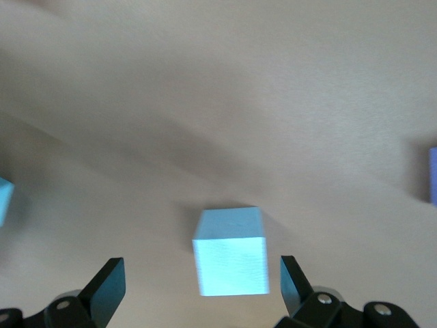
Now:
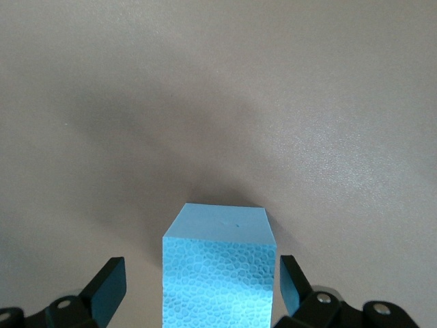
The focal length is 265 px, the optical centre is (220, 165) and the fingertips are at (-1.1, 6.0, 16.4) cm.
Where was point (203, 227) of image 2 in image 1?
[217, 229]
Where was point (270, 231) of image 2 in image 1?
[262, 227]
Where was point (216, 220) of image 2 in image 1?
[225, 222]
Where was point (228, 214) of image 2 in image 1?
[232, 215]
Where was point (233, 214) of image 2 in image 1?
[236, 215]
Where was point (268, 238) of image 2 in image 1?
[260, 233]
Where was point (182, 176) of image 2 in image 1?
[198, 192]
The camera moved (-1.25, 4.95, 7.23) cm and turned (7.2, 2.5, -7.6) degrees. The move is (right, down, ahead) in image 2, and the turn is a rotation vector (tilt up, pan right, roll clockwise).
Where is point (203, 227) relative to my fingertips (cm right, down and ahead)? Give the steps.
Match in image 1: (217, 229)
Lens distortion: small
Without the rotation = (217, 229) rotated by (-7.2, -2.5, 7.6) degrees = (194, 264)
Disparity in y = 264 - 227 = 37 px
Pixels from centre = 264 - 165 = 99 px
Depth = (focal length × move down - pixels from centre × move ahead) / disparity = (265 × 4.95 - 99 × 7.23) / 37 = (1311.75 - 715.77) / 37 = 595.98 / 37 = 16.1 cm
Right of the camera = (x - centre x) × depth / focal length = (203 - 220) × 16.1 / 265 = -1.0 cm
Down from the camera = (y - centre y) × depth / focal length = (227 - 165) × 16.1 / 265 = 3.8 cm
Offset = (right, down, depth) - fingertips = (-1.0, 3.8, 16.1) - (-1.1, 6.0, 16.4) = (0.1, -2.2, -0.3) cm
If I closed now, would that point be between the fingertips? no
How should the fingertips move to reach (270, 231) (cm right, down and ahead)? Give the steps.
Match in image 1: (262, 227)
Lens distortion: small
Without the rotation = (262, 227) rotated by (-7.2, -2.5, 7.6) degrees = (241, 267)
Disparity in y = 267 - 231 = 36 px
Pixels from centre = 267 - 165 = 102 px
Depth = (focal length × move down - pixels from centre × move ahead) / disparity = (265 × 4.95 - 102 × 7.23) / 36 = (1311.75 - 737.46) / 36 = 574.29 / 36 = 16.0 cm
Right of the camera = (x - centre x) × depth / focal length = (270 - 220) × 16.0 / 265 = 3.0 cm
Down from the camera = (y - centre y) × depth / focal length = (231 - 165) × 16.0 / 265 = 4.0 cm
Offset = (right, down, depth) - fingertips = (3.0, 4.0, 16.0) - (-1.1, 6.0, 16.4) = (4.1, -2.0, -0.4) cm
If I closed now, would that point be between the fingertips? no
